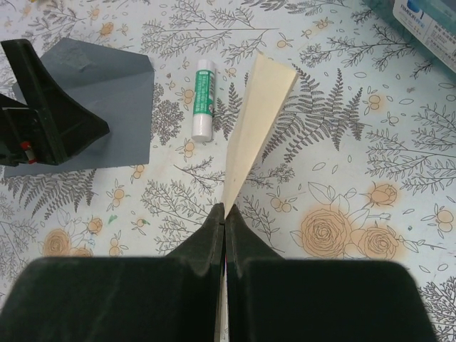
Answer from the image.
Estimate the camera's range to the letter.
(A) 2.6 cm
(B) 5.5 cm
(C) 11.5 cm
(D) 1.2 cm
C

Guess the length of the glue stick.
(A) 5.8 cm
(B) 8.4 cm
B

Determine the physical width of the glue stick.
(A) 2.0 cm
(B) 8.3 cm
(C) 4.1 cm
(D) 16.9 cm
A

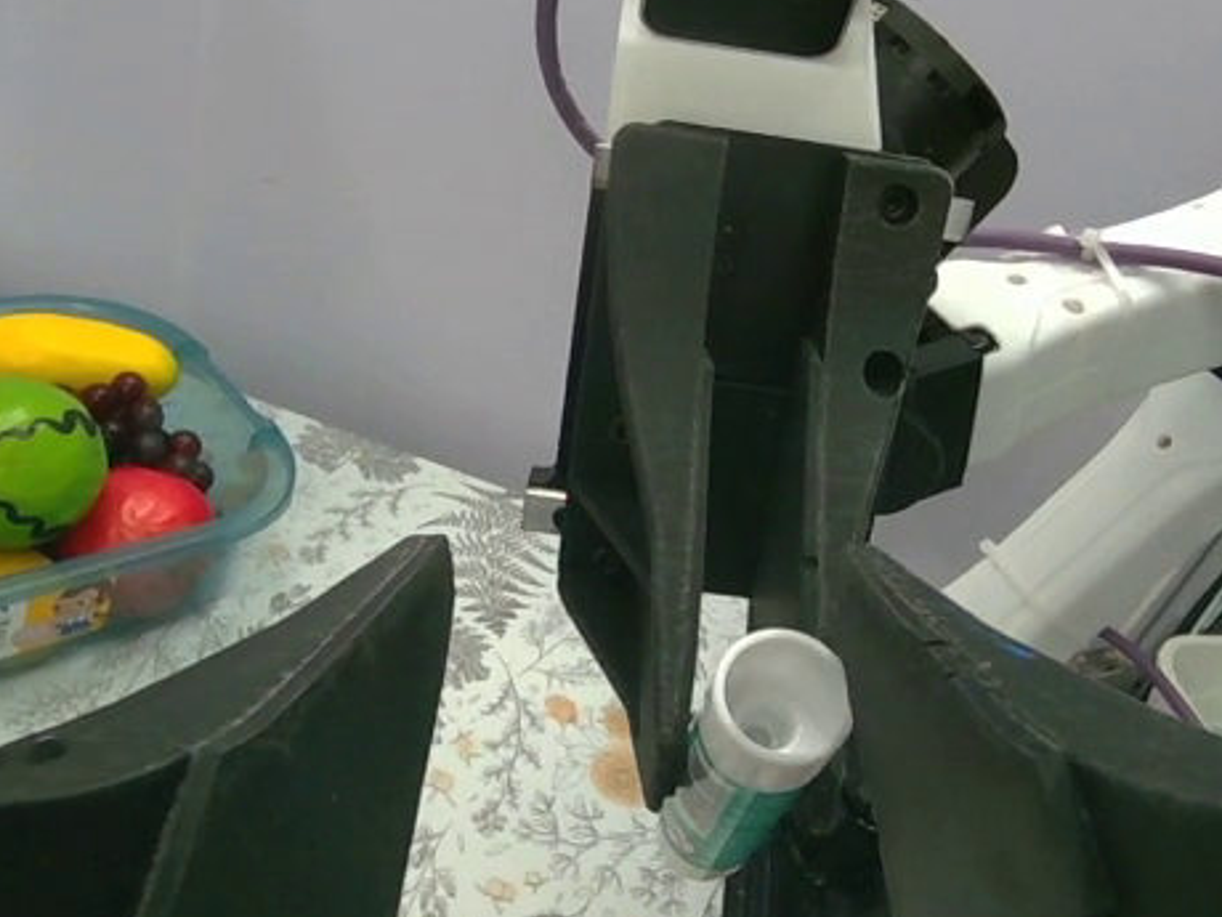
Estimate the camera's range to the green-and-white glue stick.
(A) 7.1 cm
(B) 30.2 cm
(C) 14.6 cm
C

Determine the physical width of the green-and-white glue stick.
1.9 cm

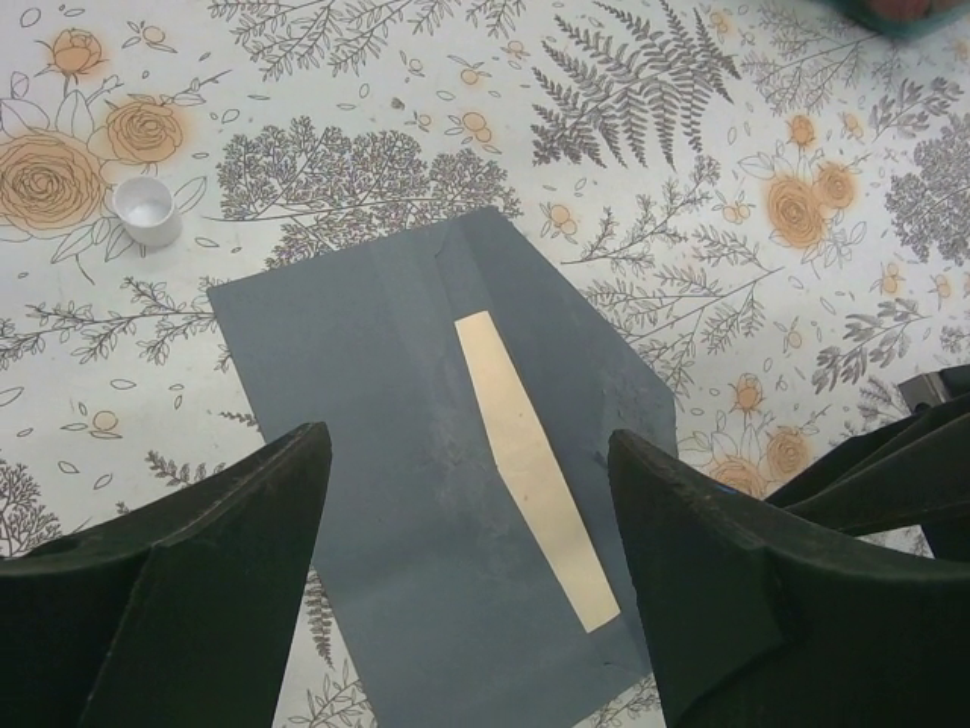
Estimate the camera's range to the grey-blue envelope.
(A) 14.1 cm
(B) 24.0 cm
B

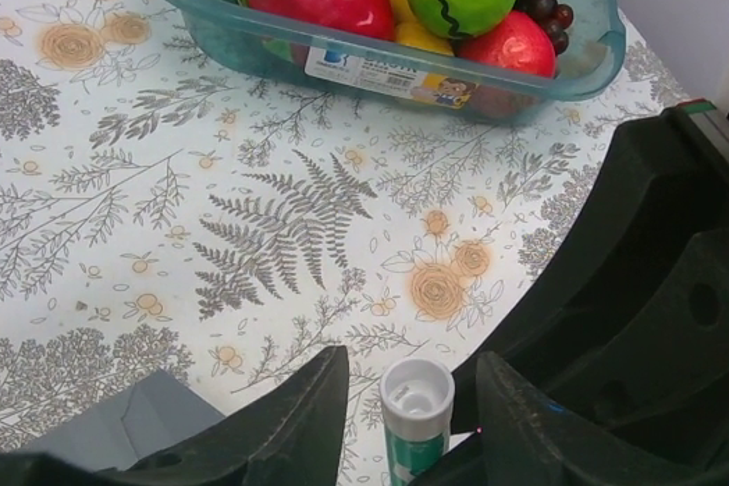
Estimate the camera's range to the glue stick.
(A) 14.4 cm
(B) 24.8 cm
A

